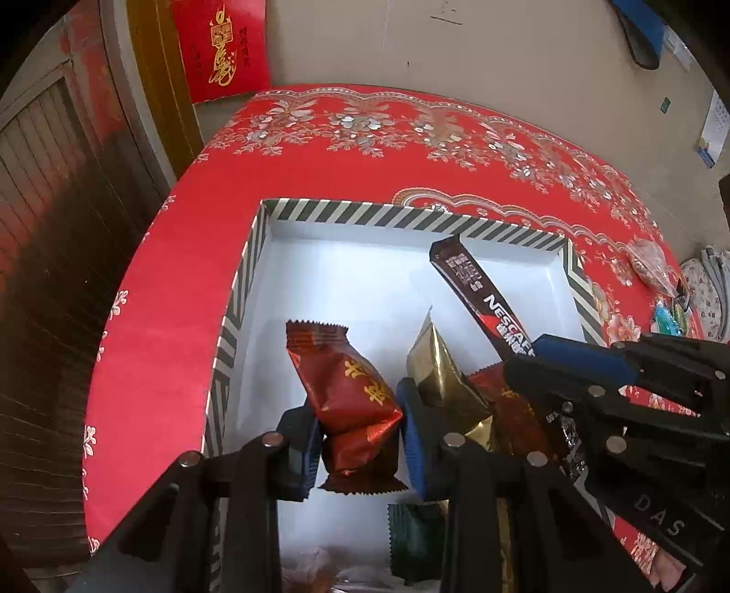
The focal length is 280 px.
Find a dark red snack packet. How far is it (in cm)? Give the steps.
Pixel: (358, 413)
Endpoints: (315, 413), (392, 393)
Apparent size = √((392 − 315)² + (413 − 393)²) = 80 px
True size ≈ 2.8 cm
Depth = focal length × true size / apparent size = 280 × 2.8 / 80 = 9.8 cm
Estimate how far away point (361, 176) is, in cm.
23.0
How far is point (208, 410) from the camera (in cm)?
10.1
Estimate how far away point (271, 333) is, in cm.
15.5
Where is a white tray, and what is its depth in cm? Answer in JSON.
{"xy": [368, 278], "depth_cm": 17.6}
